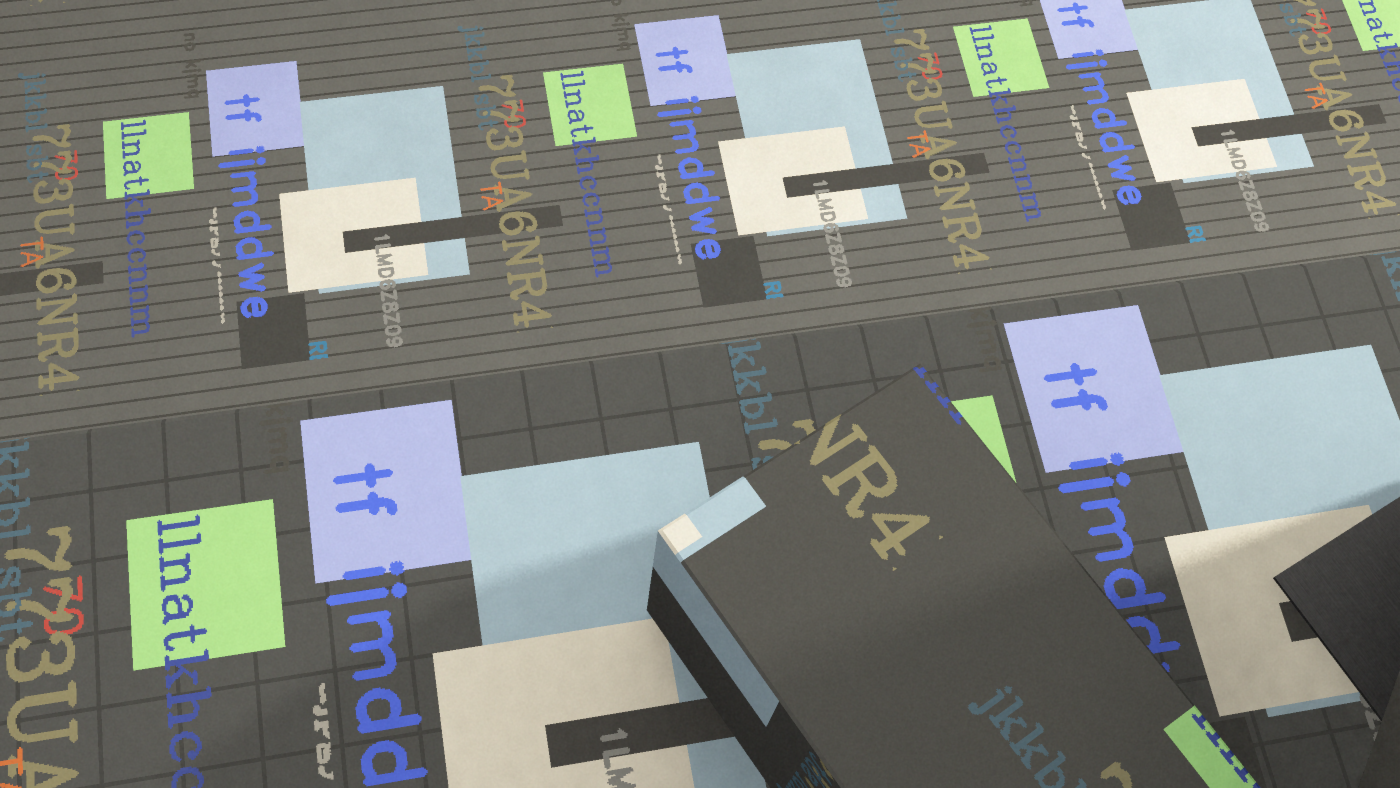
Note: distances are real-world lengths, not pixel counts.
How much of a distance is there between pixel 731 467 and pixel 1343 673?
0.176m

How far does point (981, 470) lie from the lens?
0.381 metres

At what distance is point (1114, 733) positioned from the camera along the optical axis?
357 millimetres

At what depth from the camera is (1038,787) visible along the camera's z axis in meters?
0.352

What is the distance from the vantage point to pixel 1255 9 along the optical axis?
136.5 centimetres

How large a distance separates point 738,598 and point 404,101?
0.978 metres

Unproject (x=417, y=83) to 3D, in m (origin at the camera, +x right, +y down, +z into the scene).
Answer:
(-0.224, -0.246, 1.278)

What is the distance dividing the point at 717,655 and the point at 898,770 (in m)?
0.055

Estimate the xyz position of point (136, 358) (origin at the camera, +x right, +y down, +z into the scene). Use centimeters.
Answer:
(-40.9, -2.6, 116.8)

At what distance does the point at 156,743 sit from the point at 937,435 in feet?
0.693

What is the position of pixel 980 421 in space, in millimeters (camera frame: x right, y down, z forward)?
(80, 8, 460)

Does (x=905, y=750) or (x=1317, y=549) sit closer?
(x=905, y=750)

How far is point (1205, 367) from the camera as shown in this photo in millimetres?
472

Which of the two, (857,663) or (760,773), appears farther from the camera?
(760,773)

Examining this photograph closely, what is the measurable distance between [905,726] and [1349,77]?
3.794 ft

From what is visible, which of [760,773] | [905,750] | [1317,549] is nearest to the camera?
[905,750]

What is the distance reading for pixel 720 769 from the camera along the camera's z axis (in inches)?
16.37

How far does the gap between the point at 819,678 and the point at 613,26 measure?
3.366 feet

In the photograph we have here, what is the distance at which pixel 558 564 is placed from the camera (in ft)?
1.426

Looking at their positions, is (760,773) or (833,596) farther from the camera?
(760,773)

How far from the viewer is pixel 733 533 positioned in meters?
0.370

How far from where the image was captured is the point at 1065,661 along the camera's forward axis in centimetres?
36.3

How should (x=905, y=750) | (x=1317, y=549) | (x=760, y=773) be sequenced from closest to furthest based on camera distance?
(x=905, y=750)
(x=760, y=773)
(x=1317, y=549)
